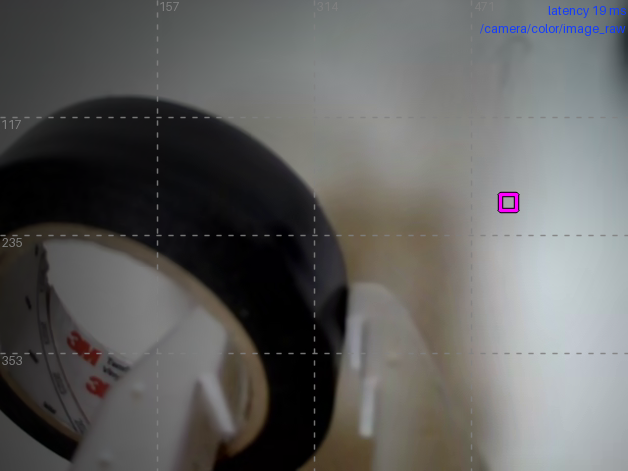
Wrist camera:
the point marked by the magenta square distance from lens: 12.7 centimetres
